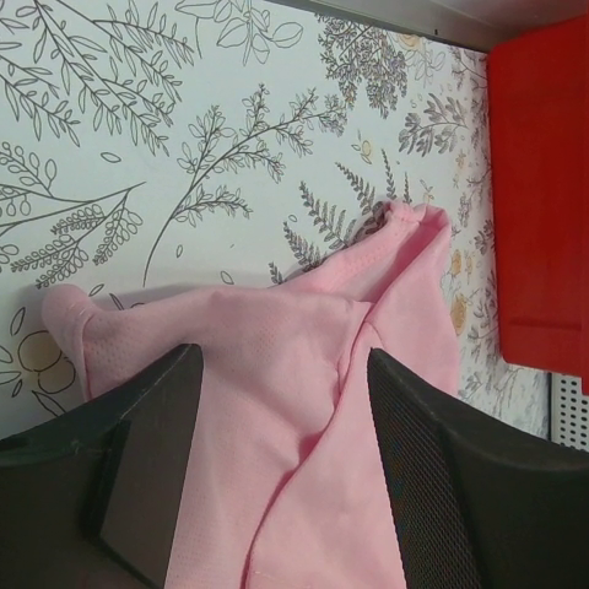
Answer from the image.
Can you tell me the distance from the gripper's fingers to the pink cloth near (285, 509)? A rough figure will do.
8 cm.
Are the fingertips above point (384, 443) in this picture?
Yes.
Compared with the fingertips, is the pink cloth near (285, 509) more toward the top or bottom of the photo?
Bottom.
